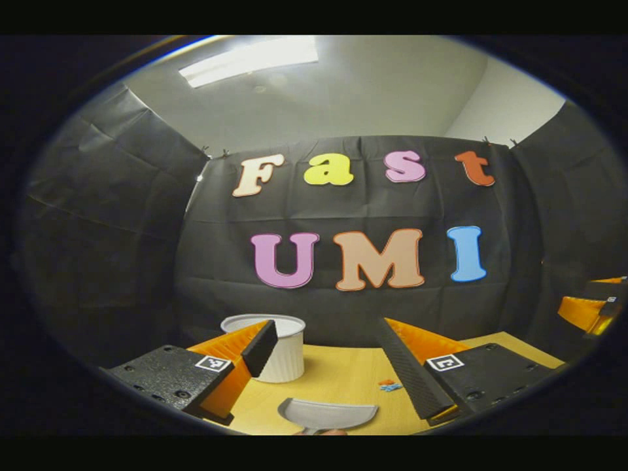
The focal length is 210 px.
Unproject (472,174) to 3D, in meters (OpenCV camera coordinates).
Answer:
(0.540, -0.244, 0.528)

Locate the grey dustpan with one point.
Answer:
(327, 415)

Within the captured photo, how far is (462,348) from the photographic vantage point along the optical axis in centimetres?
6.7

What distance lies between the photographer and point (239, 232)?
2.228 feet

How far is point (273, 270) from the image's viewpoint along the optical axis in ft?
2.065

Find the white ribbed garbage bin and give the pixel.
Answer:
[277, 350]

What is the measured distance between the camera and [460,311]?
475 millimetres

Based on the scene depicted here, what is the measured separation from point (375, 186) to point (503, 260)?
511mm

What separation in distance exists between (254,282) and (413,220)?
539mm

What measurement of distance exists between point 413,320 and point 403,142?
2.201 feet

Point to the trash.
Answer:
[390, 386]

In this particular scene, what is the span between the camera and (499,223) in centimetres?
46.4

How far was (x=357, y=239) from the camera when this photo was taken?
58.8 cm

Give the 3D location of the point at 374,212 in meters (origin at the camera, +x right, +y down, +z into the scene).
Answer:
(0.181, -0.080, 0.597)

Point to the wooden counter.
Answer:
(342,379)

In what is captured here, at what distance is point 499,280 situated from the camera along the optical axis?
44.1cm

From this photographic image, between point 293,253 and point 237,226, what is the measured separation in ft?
0.772

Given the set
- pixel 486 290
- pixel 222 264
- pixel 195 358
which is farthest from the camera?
pixel 222 264

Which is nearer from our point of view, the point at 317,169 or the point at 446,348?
the point at 446,348

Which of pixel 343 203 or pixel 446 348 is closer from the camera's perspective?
pixel 446 348

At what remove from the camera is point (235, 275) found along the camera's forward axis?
651 millimetres
